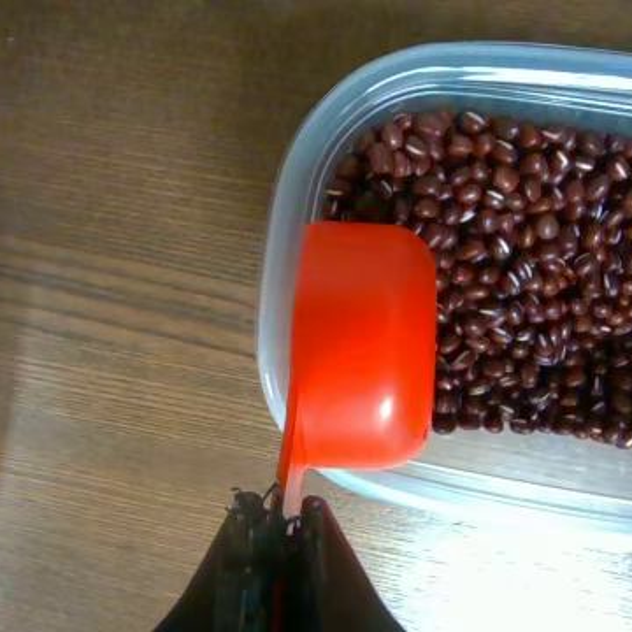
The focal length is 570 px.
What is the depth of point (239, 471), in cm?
23.9
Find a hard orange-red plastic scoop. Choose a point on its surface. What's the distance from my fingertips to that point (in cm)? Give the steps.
Where the fingertips would meet: at (288, 524), depth ≈ 9.5 cm
Hard orange-red plastic scoop: at (362, 318), depth ≈ 11.2 cm
Ahead = object depth - fingertip depth = 11.2 - 9.5 = 1.7 cm
Right of the fingertips ≈ 1.4 cm
Down from the fingertips ≈ -3.4 cm
Total distance = sqrt(ahead^2 + right^2 + down^2) = sqrt(1.7^2 + 1.4^2 + (-3.4)^2) = 4.1 cm
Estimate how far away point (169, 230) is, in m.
0.220
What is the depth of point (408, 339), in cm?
11.4
